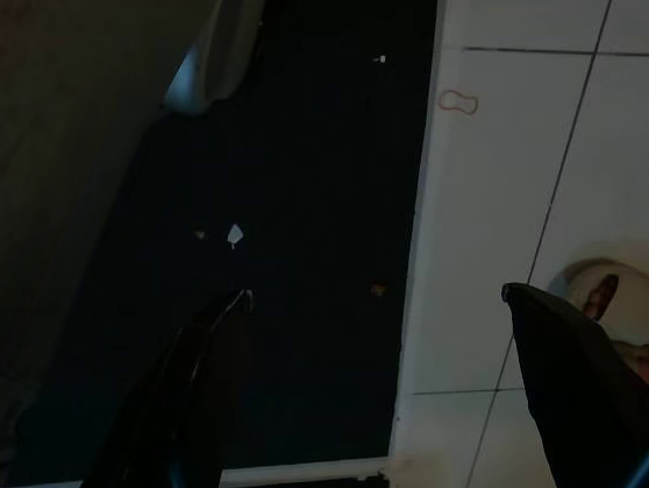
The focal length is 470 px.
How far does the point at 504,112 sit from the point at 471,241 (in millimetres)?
194

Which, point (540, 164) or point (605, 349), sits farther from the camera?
point (540, 164)

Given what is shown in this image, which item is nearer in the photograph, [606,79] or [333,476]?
[606,79]

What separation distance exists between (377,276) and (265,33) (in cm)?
37.7

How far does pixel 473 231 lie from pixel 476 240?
0.017 meters

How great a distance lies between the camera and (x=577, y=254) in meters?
0.732

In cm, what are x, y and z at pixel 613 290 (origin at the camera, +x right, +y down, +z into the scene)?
(45.4, 7.3, 72.4)

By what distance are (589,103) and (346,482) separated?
0.820 m

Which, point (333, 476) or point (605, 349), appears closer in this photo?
point (605, 349)

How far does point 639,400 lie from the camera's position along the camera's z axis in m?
0.070

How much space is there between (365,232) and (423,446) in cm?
49.7

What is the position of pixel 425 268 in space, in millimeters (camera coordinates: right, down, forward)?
(156, 38, 726)

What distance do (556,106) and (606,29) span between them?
4.22 inches

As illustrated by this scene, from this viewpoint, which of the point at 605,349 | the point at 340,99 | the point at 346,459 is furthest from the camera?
the point at 346,459

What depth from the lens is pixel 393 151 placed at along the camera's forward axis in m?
0.635

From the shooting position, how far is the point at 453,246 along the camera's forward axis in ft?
2.329

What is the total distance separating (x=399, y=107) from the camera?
1.995 ft

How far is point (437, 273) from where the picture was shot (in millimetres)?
732

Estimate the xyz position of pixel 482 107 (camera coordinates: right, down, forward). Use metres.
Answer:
(0.210, -0.181, 0.616)

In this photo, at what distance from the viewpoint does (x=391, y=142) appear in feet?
2.062

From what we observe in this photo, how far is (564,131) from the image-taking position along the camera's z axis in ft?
2.105

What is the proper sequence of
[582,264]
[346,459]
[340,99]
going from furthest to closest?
1. [346,459]
2. [582,264]
3. [340,99]

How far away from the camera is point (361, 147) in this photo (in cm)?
62.7
